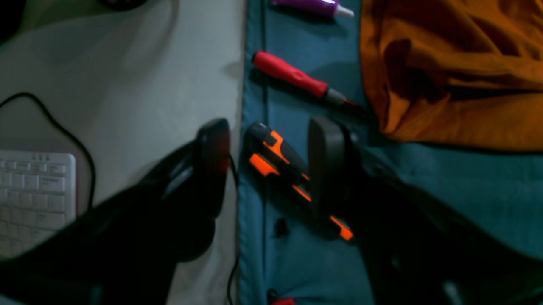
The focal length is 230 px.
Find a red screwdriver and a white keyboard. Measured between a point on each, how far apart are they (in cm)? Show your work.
Red screwdriver: pixel (268, 62), depth ≈ 23.1 cm
White keyboard: pixel (38, 211), depth ≈ 23.0 cm
Offset in the image plane ≈ 27.8 cm
Depth offset = 23.1 - 23.0 = 0.1 cm
Total distance = √(offset in the image plane² + depth offset²) = √(27.8² + 0.1²) = 27.8 cm
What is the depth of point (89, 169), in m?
0.248
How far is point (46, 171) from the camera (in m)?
0.229
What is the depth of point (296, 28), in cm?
25.0
